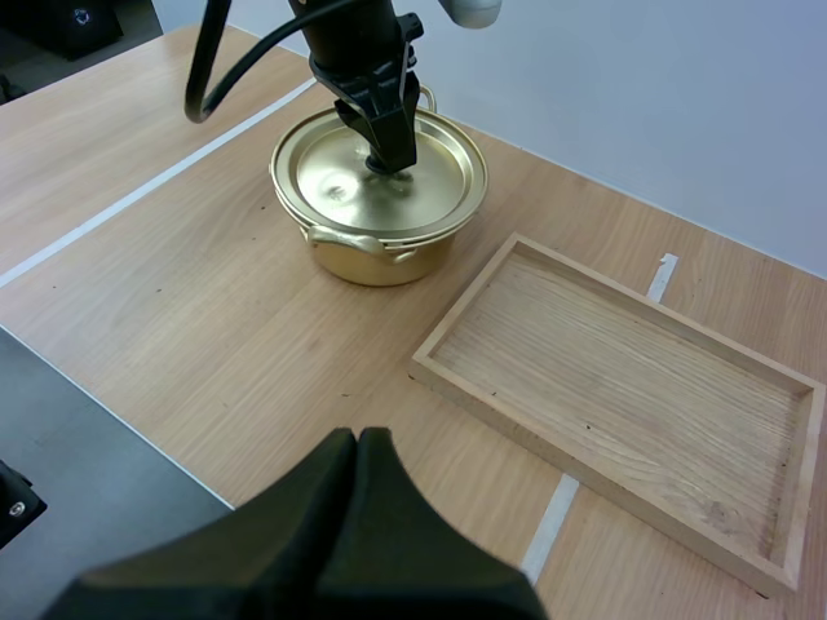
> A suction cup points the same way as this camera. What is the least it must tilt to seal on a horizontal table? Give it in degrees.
Approximately 37°
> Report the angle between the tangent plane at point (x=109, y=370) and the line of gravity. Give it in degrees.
Approximately 90°
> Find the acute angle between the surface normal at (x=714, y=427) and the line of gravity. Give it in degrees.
Approximately 1°
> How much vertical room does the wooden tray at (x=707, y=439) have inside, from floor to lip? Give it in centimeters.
Approximately 1.6 cm
